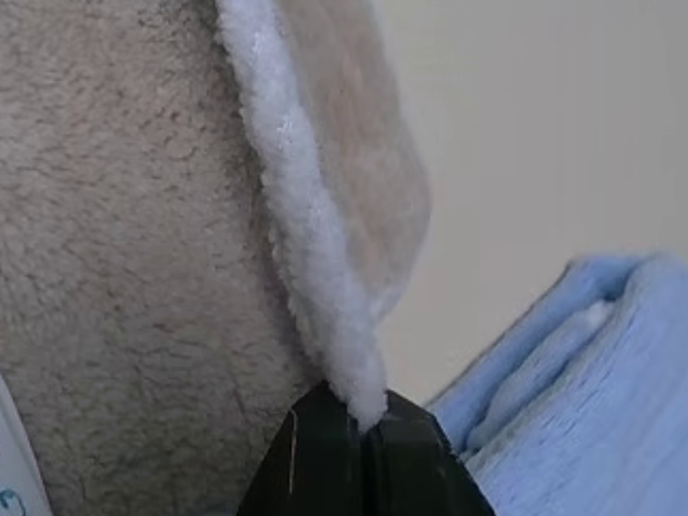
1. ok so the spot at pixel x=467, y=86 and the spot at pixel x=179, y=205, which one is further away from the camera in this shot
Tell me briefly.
Farther: the spot at pixel x=467, y=86
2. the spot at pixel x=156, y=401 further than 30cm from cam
No
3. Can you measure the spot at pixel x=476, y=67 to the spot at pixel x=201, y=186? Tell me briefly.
12.3cm
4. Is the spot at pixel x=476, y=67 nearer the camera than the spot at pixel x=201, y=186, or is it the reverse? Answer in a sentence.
That would be the spot at pixel x=201, y=186.
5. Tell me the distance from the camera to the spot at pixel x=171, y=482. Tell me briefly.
15.2cm.
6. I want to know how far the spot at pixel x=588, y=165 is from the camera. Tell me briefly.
27.9cm, roughly.
